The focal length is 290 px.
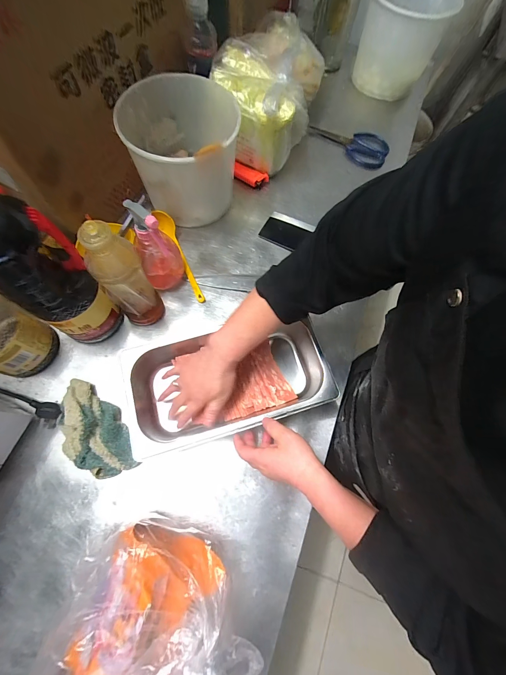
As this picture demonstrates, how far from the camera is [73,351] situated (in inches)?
20.58

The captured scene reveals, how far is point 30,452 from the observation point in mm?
461

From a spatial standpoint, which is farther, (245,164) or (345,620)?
(345,620)

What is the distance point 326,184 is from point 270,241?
0.720ft

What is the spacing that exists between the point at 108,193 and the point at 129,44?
0.24m

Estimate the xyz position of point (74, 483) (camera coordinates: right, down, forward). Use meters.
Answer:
(-0.280, 0.229, 0.455)

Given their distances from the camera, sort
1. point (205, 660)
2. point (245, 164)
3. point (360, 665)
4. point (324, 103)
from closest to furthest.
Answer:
point (205, 660)
point (245, 164)
point (324, 103)
point (360, 665)

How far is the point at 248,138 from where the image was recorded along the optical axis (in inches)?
23.60

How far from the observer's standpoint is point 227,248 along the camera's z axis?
2.013ft

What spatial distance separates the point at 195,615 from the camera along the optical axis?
0.34 m

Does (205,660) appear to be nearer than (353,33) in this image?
Yes

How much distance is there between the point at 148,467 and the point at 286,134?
66.2cm

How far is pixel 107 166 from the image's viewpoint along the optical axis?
550mm

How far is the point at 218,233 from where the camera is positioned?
24.45 inches

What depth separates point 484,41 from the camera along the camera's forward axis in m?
1.17

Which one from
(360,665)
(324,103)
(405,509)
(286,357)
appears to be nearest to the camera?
(405,509)

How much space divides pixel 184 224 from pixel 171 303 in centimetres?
18.3

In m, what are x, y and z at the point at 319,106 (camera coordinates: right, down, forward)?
(0.168, -0.584, 0.734)

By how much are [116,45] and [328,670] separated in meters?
1.69

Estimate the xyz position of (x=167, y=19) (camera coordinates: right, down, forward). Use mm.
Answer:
(-157, -586, 534)

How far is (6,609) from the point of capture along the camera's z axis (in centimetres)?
39.5

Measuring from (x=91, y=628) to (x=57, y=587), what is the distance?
5.68 inches

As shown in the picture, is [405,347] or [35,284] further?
[35,284]
